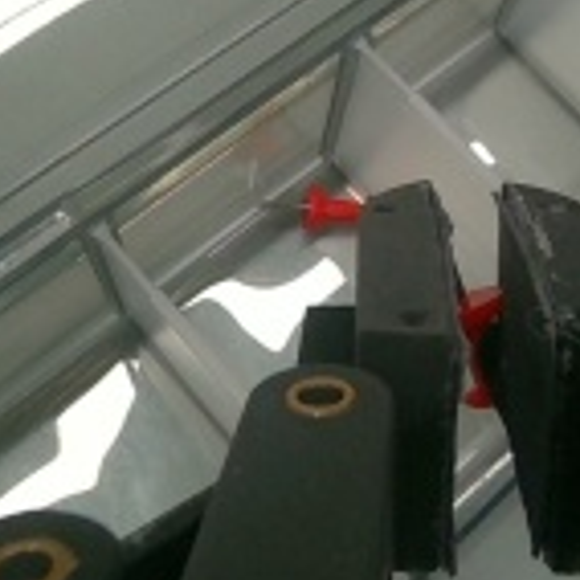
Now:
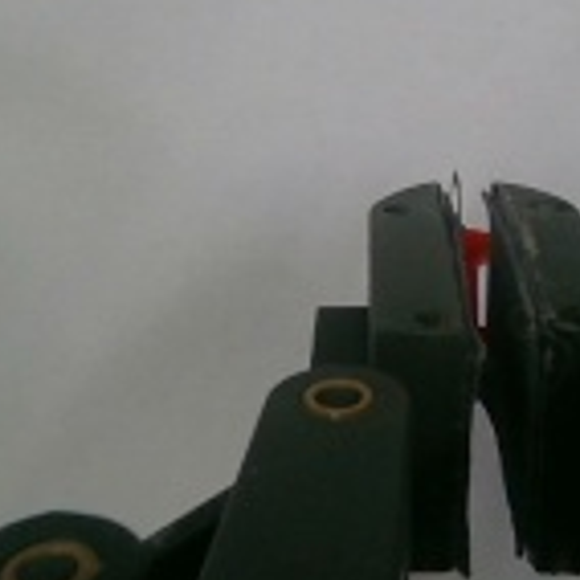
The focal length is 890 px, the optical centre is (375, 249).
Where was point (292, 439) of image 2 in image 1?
on the gripper
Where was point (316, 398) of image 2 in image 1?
on the gripper
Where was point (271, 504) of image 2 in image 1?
on the gripper
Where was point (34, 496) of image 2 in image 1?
out of view
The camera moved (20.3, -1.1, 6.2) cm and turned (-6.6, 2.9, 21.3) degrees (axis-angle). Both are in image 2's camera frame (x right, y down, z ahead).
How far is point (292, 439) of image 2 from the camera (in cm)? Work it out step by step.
Match in image 1: it moves with the camera, so can't triangulate
Estimated depth ≈ 6.8 cm
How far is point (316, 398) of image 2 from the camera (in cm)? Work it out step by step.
Match in image 1: it moves with the camera, so can't triangulate
Estimated depth ≈ 7.3 cm
